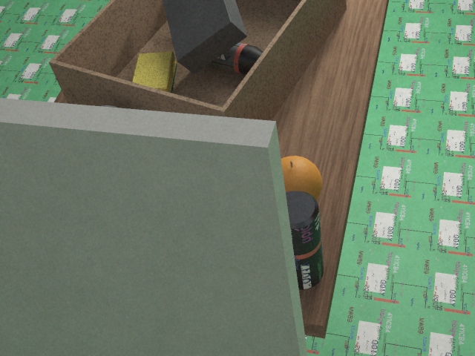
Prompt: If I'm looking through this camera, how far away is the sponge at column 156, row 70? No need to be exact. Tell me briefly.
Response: Estimated at 1057 millimetres.

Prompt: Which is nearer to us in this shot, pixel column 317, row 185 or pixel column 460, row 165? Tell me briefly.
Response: That's pixel column 317, row 185.

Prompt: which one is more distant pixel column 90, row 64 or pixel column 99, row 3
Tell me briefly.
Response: Pixel column 99, row 3 is more distant.

